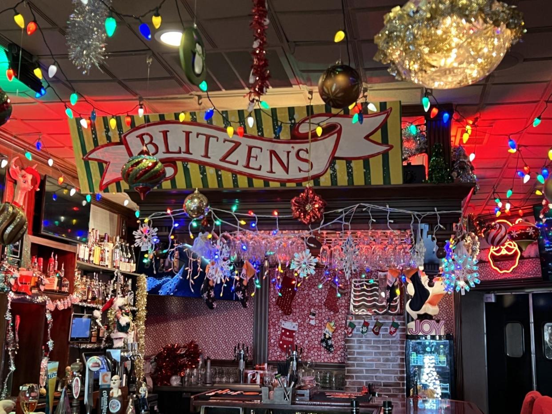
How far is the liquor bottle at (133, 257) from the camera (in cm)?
857.8
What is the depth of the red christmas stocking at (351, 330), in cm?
878.9
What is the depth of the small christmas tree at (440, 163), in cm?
487.5
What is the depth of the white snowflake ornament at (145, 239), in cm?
522.3
